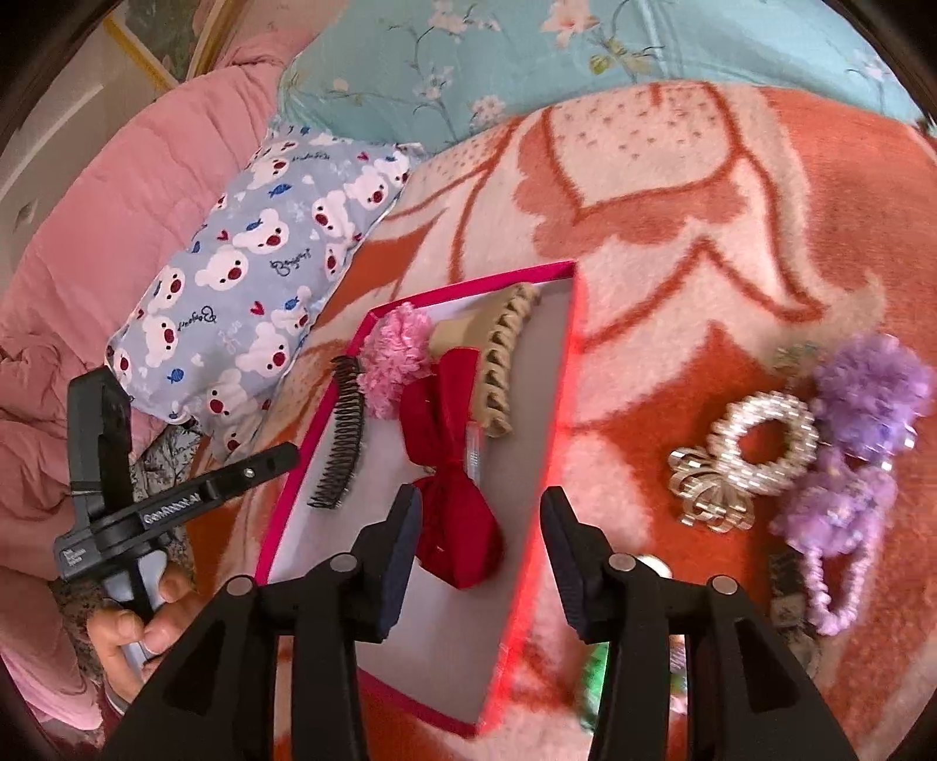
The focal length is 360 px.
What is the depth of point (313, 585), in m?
0.067
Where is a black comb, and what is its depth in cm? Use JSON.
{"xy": [349, 408], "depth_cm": 28.2}
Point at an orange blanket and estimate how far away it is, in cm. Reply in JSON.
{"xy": [730, 225], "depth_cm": 20.0}
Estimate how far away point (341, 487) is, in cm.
25.6
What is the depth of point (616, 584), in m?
0.070
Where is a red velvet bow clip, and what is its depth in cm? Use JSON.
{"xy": [460, 548], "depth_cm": 16.7}
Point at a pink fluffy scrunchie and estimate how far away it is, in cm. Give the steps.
Location: (395, 352)
Edges: (364, 398), (428, 317)
Apparent span = sqrt((428 - 364)^2 + (398 - 317)^2) = 103 px
Real span: about 7.9 cm
Distance from the camera = focal length * real span / apparent span = 360 * 7.9 / 103 = 27.6 cm
